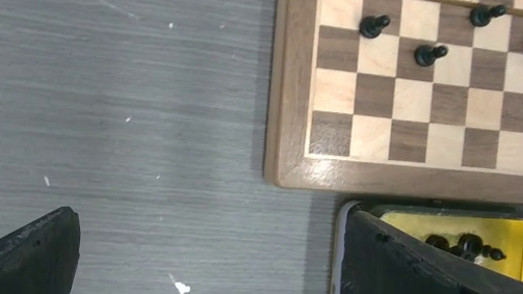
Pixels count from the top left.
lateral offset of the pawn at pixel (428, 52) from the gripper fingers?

right: 6.0 in

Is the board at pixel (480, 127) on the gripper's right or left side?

right

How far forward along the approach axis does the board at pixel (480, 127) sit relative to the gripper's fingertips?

6.1 in

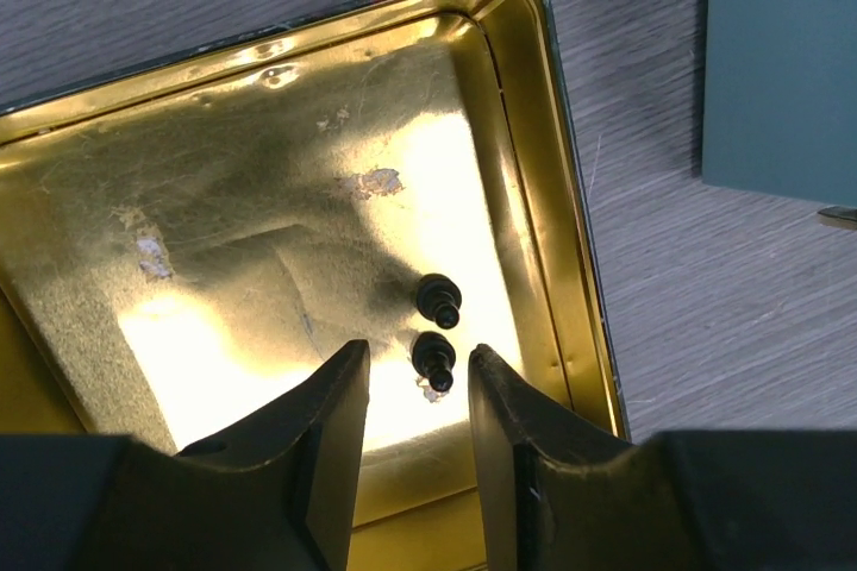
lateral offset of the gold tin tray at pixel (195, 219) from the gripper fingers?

left: 2.7 in

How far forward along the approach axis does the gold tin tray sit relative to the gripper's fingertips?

1.6 in

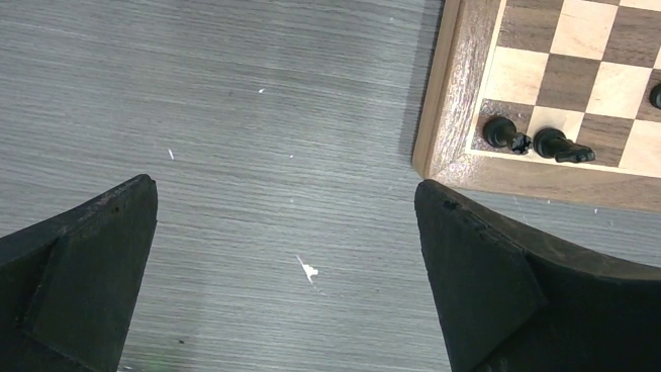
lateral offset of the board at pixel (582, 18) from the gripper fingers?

right: 6.3 in

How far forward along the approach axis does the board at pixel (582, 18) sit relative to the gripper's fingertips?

4.5 in

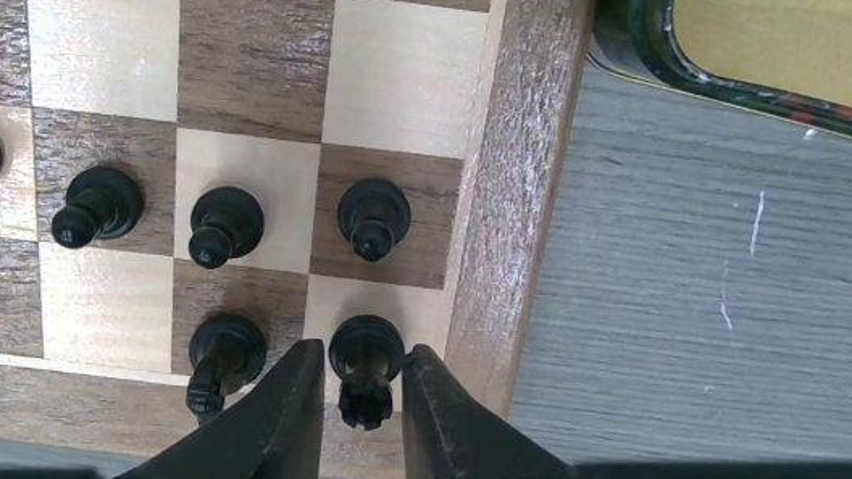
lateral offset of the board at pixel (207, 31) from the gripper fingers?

left: 1.2 in

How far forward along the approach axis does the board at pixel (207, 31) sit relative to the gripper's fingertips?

1.8 in

